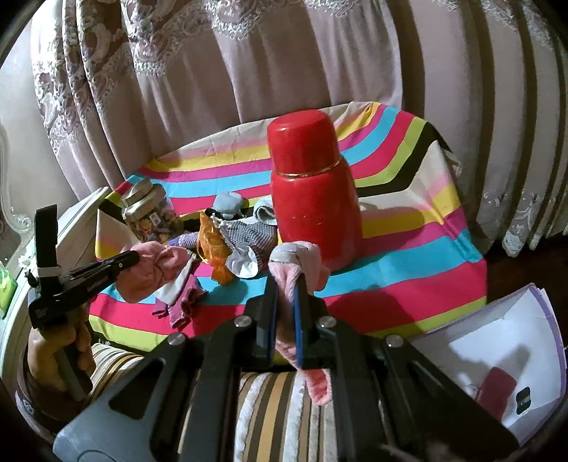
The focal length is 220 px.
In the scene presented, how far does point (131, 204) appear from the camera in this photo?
42.5 centimetres

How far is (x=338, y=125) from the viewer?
612mm

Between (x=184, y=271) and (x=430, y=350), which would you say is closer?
(x=430, y=350)

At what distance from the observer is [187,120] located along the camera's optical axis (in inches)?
23.65

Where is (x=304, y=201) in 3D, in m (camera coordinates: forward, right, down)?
(0.265, 0.021, -0.025)

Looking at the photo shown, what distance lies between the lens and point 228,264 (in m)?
0.36

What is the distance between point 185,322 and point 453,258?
0.46 metres

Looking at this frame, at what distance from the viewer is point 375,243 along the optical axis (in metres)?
0.36

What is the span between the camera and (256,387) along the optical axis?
18.4 cm

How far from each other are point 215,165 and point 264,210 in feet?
1.17

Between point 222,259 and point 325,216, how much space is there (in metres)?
0.20

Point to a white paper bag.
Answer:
(497,355)

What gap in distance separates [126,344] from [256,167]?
0.60m

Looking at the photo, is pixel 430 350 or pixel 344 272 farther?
pixel 344 272

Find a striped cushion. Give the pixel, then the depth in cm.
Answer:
(269, 408), 15.5 cm

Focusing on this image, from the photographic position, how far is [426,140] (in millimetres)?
346

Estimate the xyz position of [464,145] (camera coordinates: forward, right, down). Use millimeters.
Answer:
(467, 534, -229)

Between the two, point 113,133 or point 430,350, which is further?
point 113,133

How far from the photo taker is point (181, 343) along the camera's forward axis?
2.41 inches
